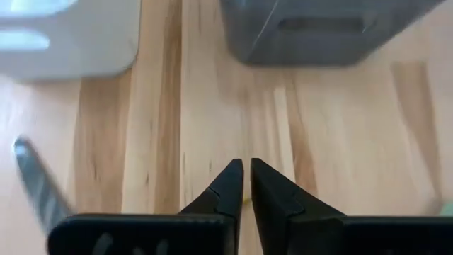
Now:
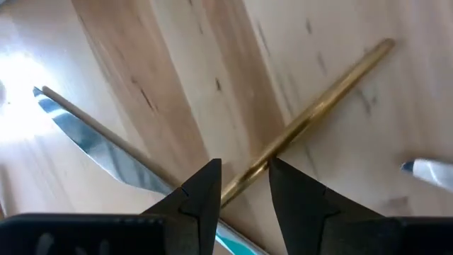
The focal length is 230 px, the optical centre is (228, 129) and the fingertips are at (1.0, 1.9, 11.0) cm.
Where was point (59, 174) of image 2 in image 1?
out of view
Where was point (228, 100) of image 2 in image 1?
[150, 190]
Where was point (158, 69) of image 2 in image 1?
[113, 158]
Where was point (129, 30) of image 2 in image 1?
[107, 127]
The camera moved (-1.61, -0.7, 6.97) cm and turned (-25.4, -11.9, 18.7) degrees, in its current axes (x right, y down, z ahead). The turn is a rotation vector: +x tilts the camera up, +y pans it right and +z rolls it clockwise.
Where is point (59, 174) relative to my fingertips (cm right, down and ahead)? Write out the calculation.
Match in image 1: out of view, so can't triangulate
Depth ≈ 15.1 cm
Right of the camera = (x − centre x) × depth / focal length = (59 − 228) × 15.1 / 230 = -11.1 cm
Down from the camera = (y − centre y) × depth / focal length = (174 − 129) × 15.1 / 230 = 3.0 cm
Offset = (right, down, depth) − fingertips = (-11.1, 3.0, 15.1) − (1.0, 1.9, 11.0) = (-12.1, 1.1, 4.1) cm
Between the fingers? no
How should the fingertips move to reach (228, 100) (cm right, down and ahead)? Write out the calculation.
Match in image 1: (150, 190)
Lens distortion: small, but the parallax is too slight for a reliable depth
Depth ≈ 11.4 cm
Right of the camera = (x − centre x) × depth / focal length = (228 − 228) × 11.4 / 230 = 0.0 cm
Down from the camera = (y − centre y) × depth / focal length = (100 − 129) × 11.4 / 230 = -1.4 cm
Offset = (right, down, depth) − fingertips = (0.0, -1.4, 11.4) − (1.0, 1.9, 11.0) = (-1.0, -3.3, 0.4) cm
Between the fingers? no
